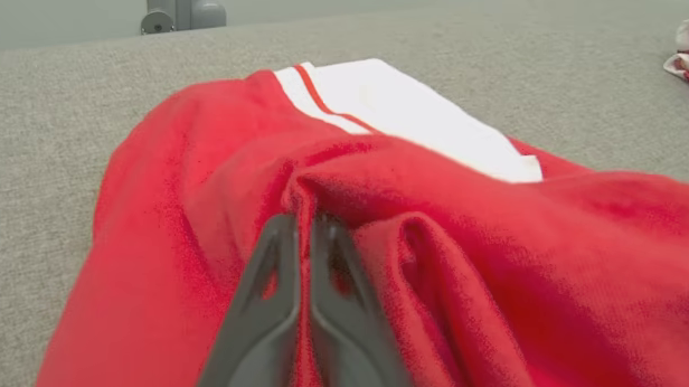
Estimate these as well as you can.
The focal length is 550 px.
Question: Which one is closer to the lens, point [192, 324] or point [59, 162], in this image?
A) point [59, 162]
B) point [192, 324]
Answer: B

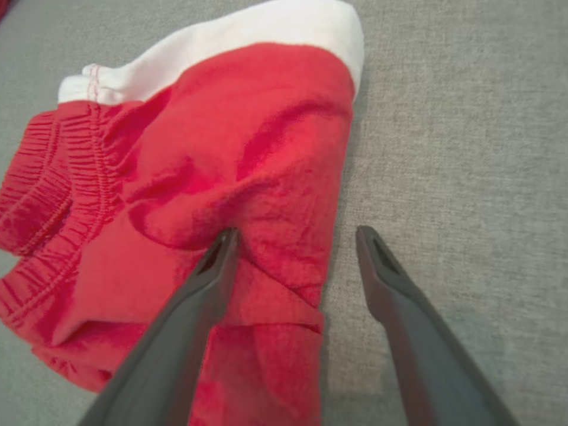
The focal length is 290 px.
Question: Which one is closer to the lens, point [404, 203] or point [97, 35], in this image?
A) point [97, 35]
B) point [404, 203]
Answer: B

